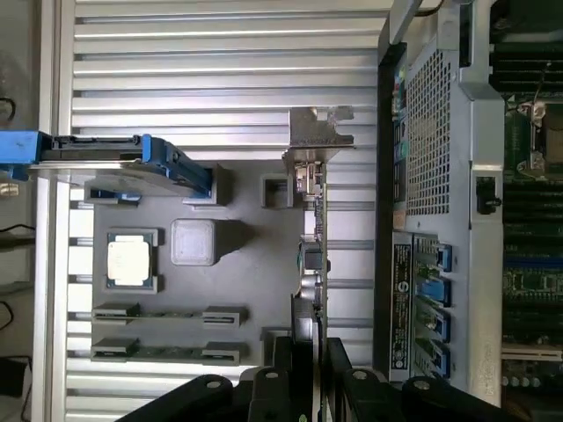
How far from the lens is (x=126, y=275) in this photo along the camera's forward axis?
0.338m

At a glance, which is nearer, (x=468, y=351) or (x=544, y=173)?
(x=468, y=351)

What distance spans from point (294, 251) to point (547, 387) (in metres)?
0.259

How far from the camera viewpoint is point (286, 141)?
354 mm

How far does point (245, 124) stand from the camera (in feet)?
1.174

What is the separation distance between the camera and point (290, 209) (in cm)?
34.5

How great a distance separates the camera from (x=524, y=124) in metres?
0.320

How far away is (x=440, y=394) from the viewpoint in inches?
3.45

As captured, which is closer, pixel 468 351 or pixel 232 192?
pixel 468 351

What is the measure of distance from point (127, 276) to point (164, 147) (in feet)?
0.613

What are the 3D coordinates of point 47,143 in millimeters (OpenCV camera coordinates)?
(-139, -43, 205)

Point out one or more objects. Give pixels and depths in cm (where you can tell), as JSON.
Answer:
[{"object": "gpu", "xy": [312, 256]}, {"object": "square processor chip", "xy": [127, 261], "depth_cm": 33.8}]

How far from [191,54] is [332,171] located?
0.636 feet

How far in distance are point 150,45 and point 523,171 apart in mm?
395

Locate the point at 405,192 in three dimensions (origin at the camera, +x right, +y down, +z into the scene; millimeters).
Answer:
(105, -19, 288)

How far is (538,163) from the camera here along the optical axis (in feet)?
1.042

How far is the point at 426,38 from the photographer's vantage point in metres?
0.282

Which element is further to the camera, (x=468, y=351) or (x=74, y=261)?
(x=74, y=261)
